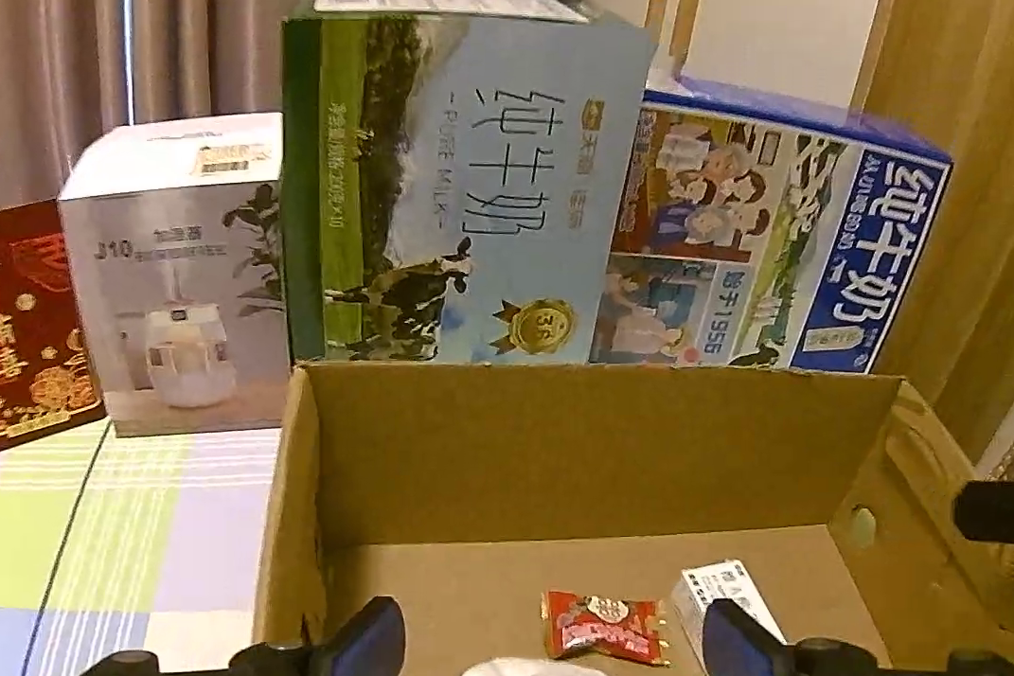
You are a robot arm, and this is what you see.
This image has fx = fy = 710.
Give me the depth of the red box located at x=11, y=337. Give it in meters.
about 0.351 m
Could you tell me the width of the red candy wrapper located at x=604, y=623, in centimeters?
about 3.1 cm
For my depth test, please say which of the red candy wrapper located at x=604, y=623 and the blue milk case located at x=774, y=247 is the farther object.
the blue milk case
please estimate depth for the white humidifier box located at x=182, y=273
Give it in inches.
about 14.2 in
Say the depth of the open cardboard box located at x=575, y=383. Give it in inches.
about 13.3 in
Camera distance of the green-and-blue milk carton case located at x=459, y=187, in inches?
about 14.9 in
